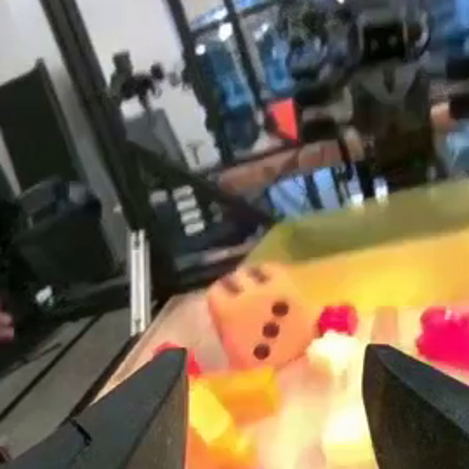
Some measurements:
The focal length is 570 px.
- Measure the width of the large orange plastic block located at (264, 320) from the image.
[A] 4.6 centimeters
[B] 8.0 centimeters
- B
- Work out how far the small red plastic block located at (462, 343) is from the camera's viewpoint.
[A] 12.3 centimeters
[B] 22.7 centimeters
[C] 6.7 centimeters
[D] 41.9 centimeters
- D
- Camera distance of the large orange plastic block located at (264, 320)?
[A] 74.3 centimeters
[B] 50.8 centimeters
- B
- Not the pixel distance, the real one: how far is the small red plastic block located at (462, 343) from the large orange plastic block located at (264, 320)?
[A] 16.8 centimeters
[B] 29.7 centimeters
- A
